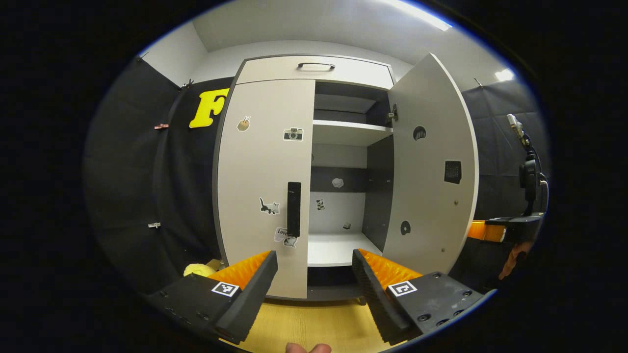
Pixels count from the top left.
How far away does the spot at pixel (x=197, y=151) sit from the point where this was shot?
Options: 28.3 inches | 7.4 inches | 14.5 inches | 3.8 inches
28.3 inches
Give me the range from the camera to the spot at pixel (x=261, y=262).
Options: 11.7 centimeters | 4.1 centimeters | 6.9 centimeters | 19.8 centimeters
11.7 centimeters
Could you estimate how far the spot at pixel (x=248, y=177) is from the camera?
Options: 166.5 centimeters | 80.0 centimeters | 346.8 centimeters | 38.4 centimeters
38.4 centimeters
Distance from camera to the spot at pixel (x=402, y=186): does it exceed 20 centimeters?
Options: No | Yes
Yes
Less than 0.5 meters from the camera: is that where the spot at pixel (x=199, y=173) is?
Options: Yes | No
No
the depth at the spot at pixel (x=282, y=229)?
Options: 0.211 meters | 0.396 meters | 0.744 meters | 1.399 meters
0.396 meters
